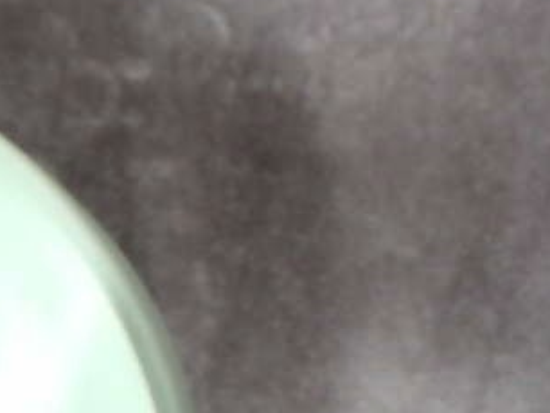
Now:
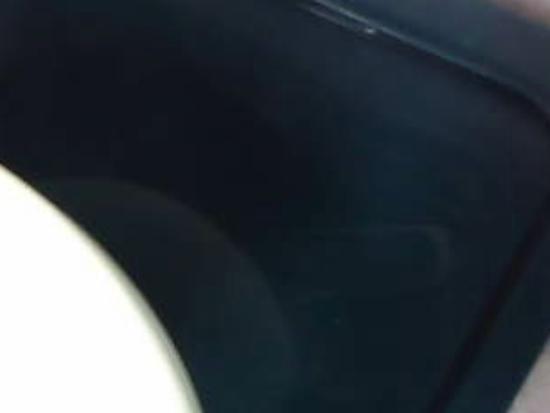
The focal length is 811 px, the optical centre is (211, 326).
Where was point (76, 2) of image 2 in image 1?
out of view
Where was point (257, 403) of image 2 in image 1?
out of view
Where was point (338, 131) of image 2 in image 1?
out of view
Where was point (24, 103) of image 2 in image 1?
out of view
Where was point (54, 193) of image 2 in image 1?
out of view
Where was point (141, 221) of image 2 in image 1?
out of view
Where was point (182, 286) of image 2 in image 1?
out of view
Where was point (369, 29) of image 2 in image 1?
out of view
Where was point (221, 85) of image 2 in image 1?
out of view
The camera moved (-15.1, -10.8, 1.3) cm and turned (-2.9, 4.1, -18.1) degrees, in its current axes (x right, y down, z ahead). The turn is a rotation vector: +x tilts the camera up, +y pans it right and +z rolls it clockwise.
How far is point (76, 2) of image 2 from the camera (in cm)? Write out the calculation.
Match in image 1: out of view, so can't triangulate
Depth by eye: about 16.3 cm
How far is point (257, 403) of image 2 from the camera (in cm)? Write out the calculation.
Match in image 1: out of view, so can't triangulate
Depth by eye: about 16.2 cm
